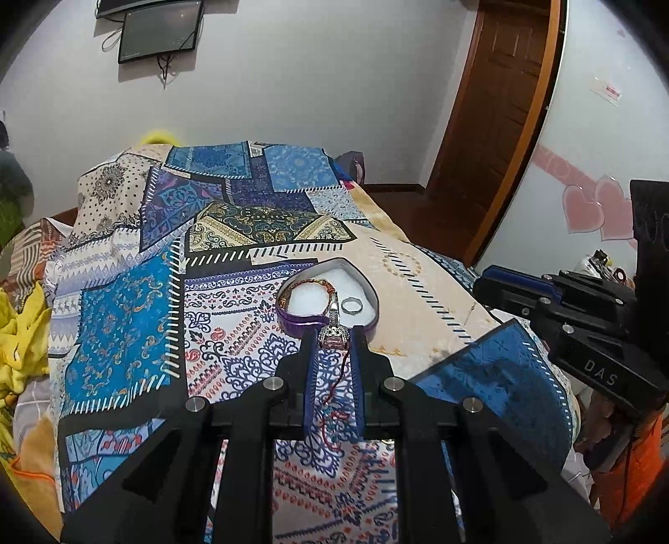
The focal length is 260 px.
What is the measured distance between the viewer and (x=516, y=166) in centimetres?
87.2

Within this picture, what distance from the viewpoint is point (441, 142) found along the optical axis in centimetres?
184.2

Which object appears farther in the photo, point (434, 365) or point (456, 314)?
point (456, 314)

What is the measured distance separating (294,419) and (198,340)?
0.603 feet

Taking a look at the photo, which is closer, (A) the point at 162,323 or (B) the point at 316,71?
(A) the point at 162,323

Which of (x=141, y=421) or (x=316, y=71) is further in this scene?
(x=316, y=71)

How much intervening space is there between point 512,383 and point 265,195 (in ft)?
2.072

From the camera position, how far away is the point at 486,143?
58.87 inches

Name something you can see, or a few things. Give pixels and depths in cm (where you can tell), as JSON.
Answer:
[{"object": "beaded bracelet", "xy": [307, 286]}, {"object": "purple heart-shaped tin", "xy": [368, 293], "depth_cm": 26.2}, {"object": "silver ring", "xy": [350, 306]}, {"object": "patchwork bedspread", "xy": [138, 310], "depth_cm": 21.2}, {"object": "silver pendant", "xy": [333, 334]}]

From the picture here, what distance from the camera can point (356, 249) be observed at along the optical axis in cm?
36.3

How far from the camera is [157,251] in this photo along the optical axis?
1.112 feet

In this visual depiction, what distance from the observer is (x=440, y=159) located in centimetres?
191.1

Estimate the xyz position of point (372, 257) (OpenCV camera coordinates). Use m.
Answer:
(0.050, -0.017, 0.349)

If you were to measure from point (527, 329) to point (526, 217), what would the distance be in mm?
954

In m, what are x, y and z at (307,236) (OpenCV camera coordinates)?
(-0.039, -0.047, 0.359)

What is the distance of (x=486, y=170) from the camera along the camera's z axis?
1561 millimetres

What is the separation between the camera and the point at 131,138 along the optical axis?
2.866 feet

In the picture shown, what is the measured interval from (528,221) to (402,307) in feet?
3.473
